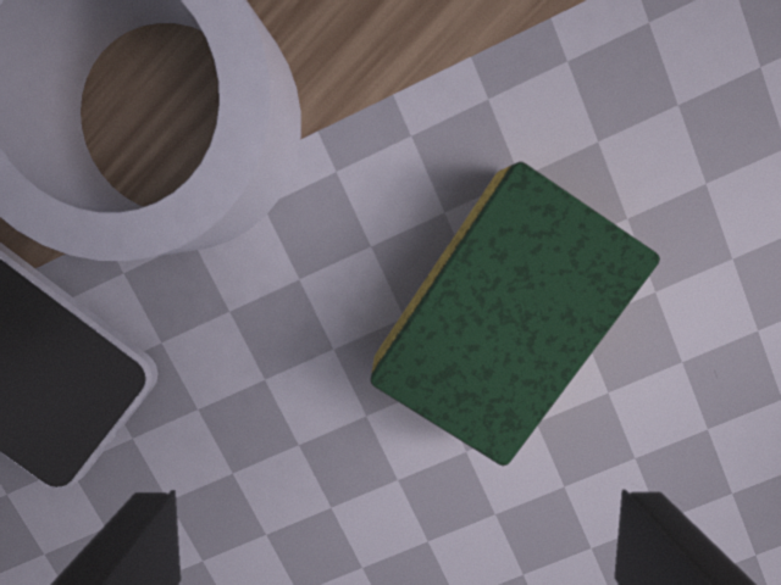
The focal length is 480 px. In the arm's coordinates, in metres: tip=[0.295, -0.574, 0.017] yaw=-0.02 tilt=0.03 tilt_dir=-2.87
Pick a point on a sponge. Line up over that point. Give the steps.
Sponge: at (510, 312)
Where the gripper would land: (399, 381)
Error right in the image ≈ 0.040 m
Error up in the image ≈ 0.038 m
Image right, in the arm's axes = (cos(yaw), sin(yaw)) = (cos(-0.02), sin(-0.02)) = (1.000, -0.020)
Image up, in the arm's axes = (-sin(yaw), cos(yaw)) = (0.020, 1.000)
Move = error right × image right + error up × image up = 0.040 × (1.000, -0.020) + 0.038 × (0.020, 1.000) = (0.041, 0.037) m
Goal = tip + move = (0.295, -0.574) + (0.041, 0.037) = (0.336, -0.537) m
Length of the move = √(0.041² + 0.037²) = 0.055 m
Lined up already (within 0.02 m)? 0.055 ≥ 0.02, so no
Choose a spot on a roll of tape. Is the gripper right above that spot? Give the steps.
Roll of tape: at (64, 166)
Where the gripper would land: (399, 381)
Error right in the image ≈ -0.128 m
Error up in the image ≈ 0.091 m
Image right, in the arm's axes = (cos(yaw), sin(yaw)) = (cos(-0.02), sin(-0.02)) = (1.000, -0.020)
Image up, in the arm's axes = (-sin(yaw), cos(yaw)) = (0.020, 1.000)
Move = error right × image right + error up × image up = -0.128 × (1.000, -0.020) + 0.091 × (0.020, 1.000) = (-0.126, 0.094) m
Goal = tip + move = (0.295, -0.574) + (-0.126, 0.094) = (0.169, -0.480) m
Length of the move = √((-0.126)² + 0.094²) = 0.157 m
Lined up (within 0.02 m)? 0.157 ≥ 0.02, so no
